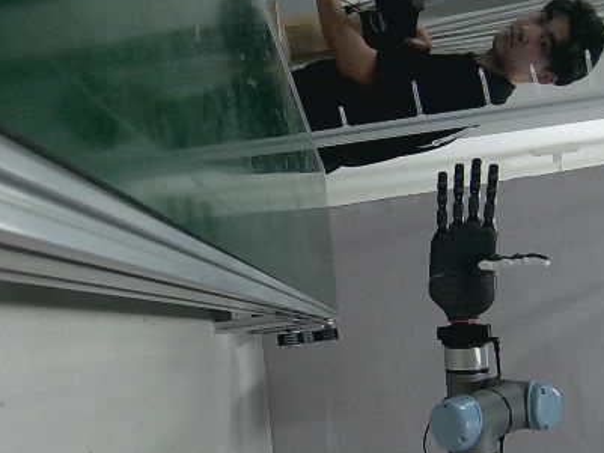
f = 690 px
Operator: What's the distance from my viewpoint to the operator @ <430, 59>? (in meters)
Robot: 1.802 meters
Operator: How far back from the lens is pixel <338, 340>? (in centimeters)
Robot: 154.6 centimeters
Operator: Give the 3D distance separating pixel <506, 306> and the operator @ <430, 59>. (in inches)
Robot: 26.2 inches
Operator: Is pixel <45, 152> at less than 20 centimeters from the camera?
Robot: yes
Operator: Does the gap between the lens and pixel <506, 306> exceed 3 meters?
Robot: no
